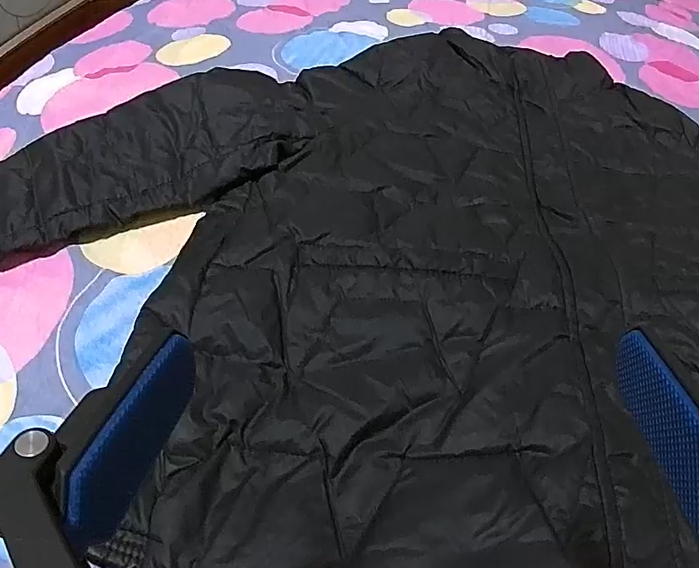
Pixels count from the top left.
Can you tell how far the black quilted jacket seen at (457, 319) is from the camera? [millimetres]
about 316 millimetres
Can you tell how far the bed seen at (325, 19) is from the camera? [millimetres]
about 647 millimetres
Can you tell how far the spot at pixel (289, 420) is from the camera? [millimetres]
about 275 millimetres
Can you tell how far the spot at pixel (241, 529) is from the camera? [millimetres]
about 233 millimetres
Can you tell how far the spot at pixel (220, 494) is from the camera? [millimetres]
about 245 millimetres
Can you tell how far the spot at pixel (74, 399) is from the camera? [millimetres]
about 274 millimetres
